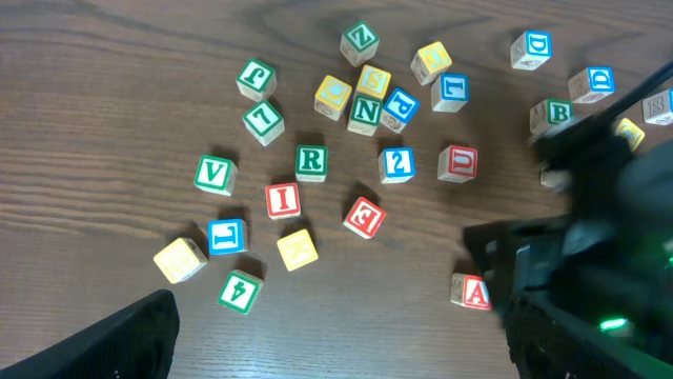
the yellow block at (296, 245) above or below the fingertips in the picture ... above
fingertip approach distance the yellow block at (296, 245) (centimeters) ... 19.1
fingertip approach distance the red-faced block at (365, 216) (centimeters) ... 21.3
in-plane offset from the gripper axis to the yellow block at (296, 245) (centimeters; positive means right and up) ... [-3.9, -11.4]
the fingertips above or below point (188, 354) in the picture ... above
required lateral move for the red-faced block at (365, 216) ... right
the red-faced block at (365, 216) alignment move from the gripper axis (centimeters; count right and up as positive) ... [2.6, -9.5]
